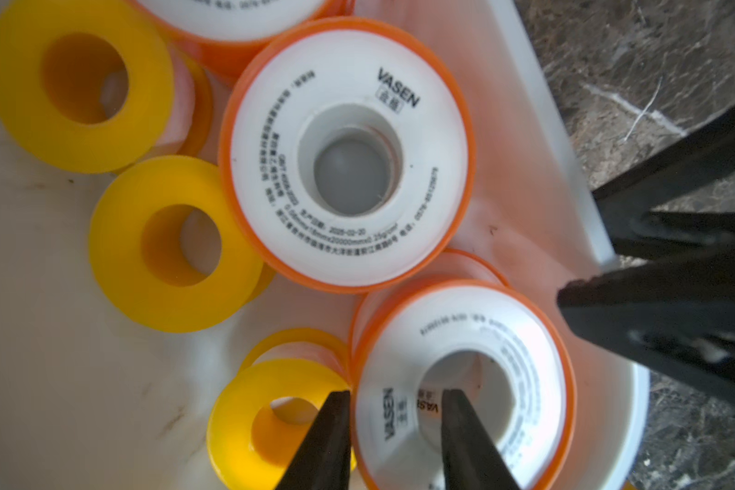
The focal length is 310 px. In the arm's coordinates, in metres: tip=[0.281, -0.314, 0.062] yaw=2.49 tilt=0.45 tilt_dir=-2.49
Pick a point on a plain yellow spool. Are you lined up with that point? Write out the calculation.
Plain yellow spool: at (164, 294)
Where the gripper would land: (395, 404)
Offset right in the picture ~ -0.078 m
Offset up in the picture ~ 0.030 m
Picture right, in the arm's axes = (cos(yaw), sin(yaw)) = (cos(2.49), sin(2.49)) = (-0.795, 0.606)
Picture up, in the arm's axes = (-sin(yaw), cos(yaw)) = (-0.606, -0.795)
Move = offset right * picture right + offset up * picture up = -0.078 * (-0.795, 0.606) + 0.030 * (-0.606, -0.795) = (0.044, -0.071) m
Target = tip + move = (0.281, -0.314) + (0.044, -0.071) = (0.325, -0.385) m
Length of the move = sqrt(0.044**2 + (-0.071)**2) = 0.084 m
Lined up (within 0.02 m)? 0.084 >= 0.02, so no
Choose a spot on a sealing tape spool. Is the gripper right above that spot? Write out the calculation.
Sealing tape spool: at (344, 87)
Where the gripper would land: (395, 404)
Offset right in the picture ~ -0.014 m
Offset up in the picture ~ 0.089 m
Picture right, in the arm's axes = (cos(yaw), sin(yaw)) = (cos(2.49), sin(2.49)) = (-0.795, 0.606)
Picture up, in the arm's axes = (-sin(yaw), cos(yaw)) = (-0.606, -0.795)
Move = offset right * picture right + offset up * picture up = -0.014 * (-0.795, 0.606) + 0.089 * (-0.606, -0.795) = (-0.043, -0.079) m
Target = tip + move = (0.281, -0.314) + (-0.043, -0.079) = (0.238, -0.393) m
Length of the move = sqrt((-0.043)**2 + (-0.079)**2) = 0.090 m
Lined up (within 0.02 m)? 0.090 >= 0.02, so no
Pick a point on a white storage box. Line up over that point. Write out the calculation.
White storage box: at (87, 395)
Where the gripper would land: (395, 404)
Offset right in the picture ~ -0.094 m
Offset up in the picture ~ 0.003 m
Picture right, in the arm's axes = (cos(yaw), sin(yaw)) = (cos(2.49), sin(2.49)) = (-0.795, 0.606)
Picture up, in the arm's axes = (-sin(yaw), cos(yaw)) = (-0.606, -0.795)
Move = offset right * picture right + offset up * picture up = -0.094 * (-0.795, 0.606) + 0.003 * (-0.606, -0.795) = (0.073, -0.059) m
Target = tip + move = (0.281, -0.314) + (0.073, -0.059) = (0.354, -0.373) m
Length of the move = sqrt(0.073**2 + (-0.059)**2) = 0.094 m
Lined up already (within 0.02 m)? 0.094 >= 0.02, so no
